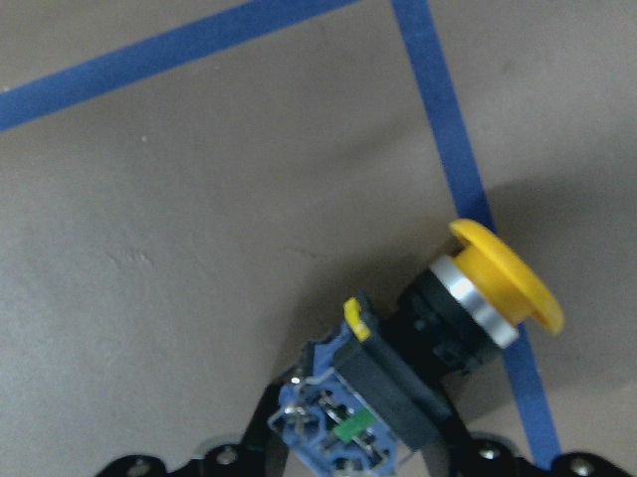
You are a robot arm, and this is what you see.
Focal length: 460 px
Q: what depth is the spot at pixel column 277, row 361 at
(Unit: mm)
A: 146 mm
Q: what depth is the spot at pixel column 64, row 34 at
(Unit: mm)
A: 131 mm
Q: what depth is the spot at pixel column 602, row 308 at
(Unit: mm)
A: 147 mm
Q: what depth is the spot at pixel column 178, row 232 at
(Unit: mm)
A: 139 mm
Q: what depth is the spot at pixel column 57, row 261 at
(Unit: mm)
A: 139 mm
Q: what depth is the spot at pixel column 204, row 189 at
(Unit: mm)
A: 137 mm
